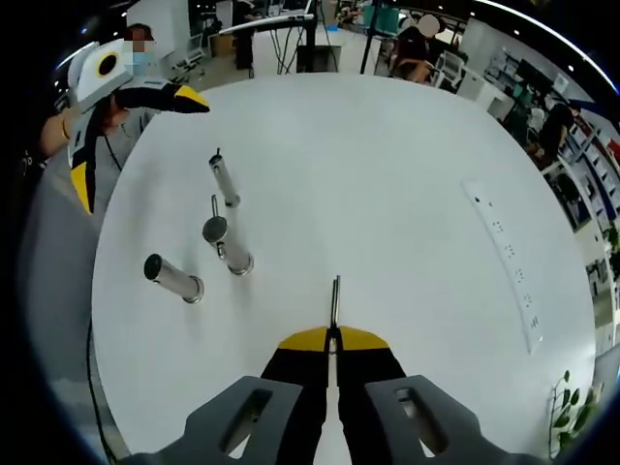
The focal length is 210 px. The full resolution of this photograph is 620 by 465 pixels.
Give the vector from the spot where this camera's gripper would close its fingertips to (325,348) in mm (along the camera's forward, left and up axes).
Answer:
(-43, 3, 11)

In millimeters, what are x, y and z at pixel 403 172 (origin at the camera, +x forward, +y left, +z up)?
(254, -109, 86)

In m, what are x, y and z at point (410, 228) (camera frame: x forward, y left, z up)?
(0.212, -0.096, 0.009)

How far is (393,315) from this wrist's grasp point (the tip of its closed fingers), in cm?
7.4

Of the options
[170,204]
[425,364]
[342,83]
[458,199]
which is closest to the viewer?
[425,364]

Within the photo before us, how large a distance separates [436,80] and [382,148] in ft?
7.512

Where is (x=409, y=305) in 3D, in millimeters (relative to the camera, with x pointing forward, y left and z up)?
(173, -81, -65)

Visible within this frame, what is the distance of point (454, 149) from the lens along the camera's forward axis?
30.9 cm

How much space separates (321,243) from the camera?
0.640 feet

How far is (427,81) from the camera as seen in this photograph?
1.474 meters

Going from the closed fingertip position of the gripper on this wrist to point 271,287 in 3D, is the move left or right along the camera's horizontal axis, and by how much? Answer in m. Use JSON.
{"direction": "left", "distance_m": 0.049}

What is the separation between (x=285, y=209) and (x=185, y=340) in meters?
0.165

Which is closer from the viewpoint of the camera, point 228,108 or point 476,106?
point 228,108

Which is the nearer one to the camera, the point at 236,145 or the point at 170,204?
the point at 170,204

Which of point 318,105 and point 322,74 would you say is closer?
point 318,105

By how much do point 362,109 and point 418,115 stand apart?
0.451ft

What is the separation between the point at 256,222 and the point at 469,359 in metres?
0.270

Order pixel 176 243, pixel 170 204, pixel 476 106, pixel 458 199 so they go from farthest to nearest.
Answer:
pixel 476 106 → pixel 458 199 → pixel 170 204 → pixel 176 243

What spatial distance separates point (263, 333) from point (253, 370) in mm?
35

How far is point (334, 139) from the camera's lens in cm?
27.2

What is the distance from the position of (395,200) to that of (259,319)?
0.632 feet

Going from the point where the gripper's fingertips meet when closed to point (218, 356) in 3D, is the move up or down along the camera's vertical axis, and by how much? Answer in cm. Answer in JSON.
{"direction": "down", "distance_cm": 4.1}

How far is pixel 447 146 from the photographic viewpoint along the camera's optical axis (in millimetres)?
309

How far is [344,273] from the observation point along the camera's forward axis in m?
0.183

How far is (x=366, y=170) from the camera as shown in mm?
247

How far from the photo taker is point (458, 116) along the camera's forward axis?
0.409 m

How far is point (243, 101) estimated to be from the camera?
32.3 cm
